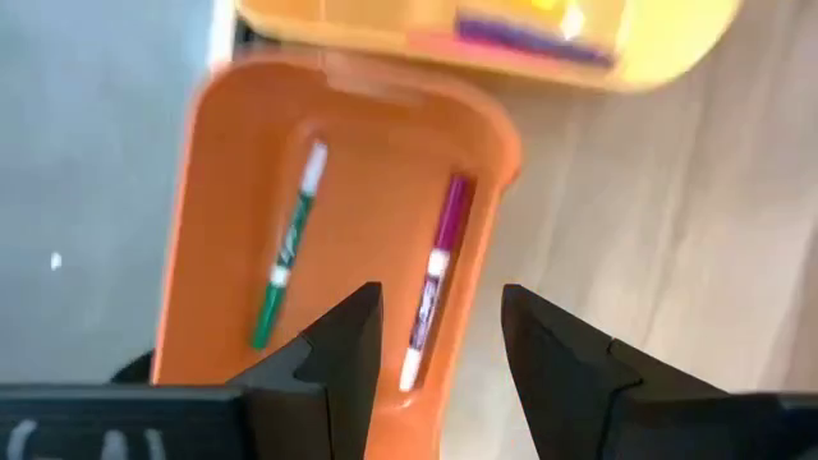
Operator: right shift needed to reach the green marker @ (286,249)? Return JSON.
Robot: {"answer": false}
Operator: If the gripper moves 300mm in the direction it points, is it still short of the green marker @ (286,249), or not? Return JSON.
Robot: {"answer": false}
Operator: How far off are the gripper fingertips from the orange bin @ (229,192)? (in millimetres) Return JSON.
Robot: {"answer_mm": 150}
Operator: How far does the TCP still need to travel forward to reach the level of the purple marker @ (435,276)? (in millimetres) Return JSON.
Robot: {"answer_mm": 123}
